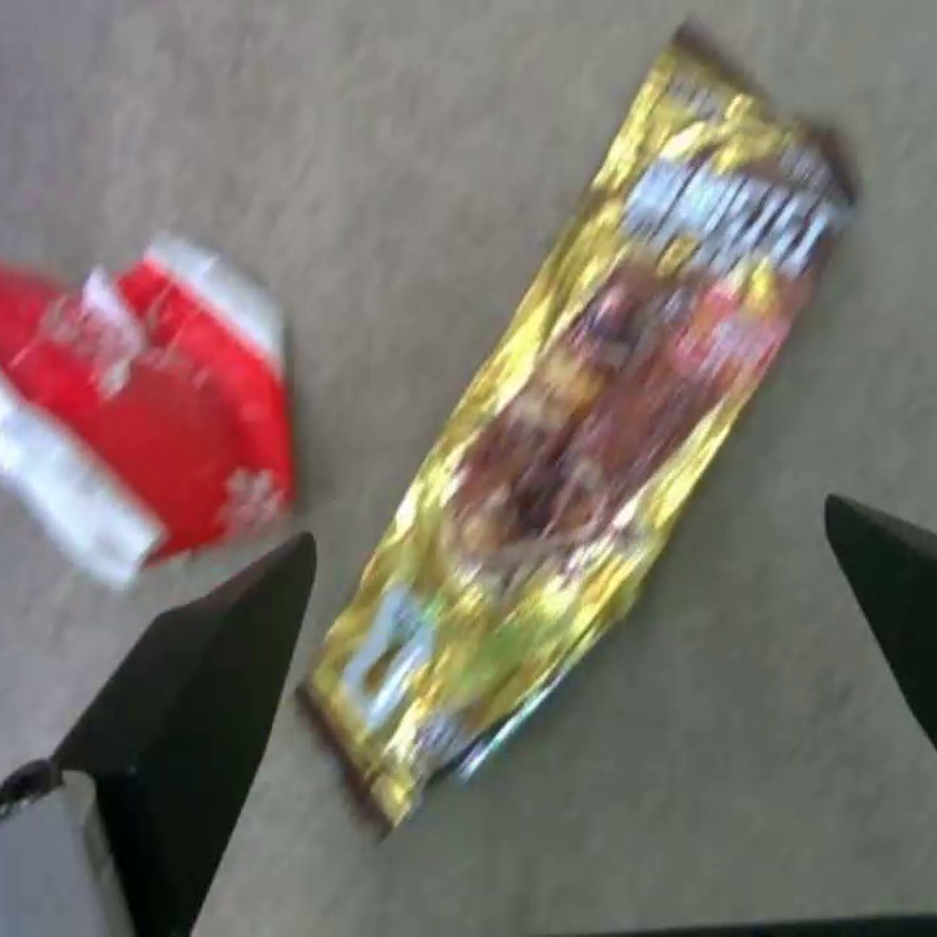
1. How far away does the gold wrapper sit from the point where this was shot? Measure in centimeters. Round it.
Roughly 18 cm from the viewpoint.
2. How wide does the hand have to open to take the gold wrapper? Measure in centimeters. Round it.
I'd estimate 7 cm.
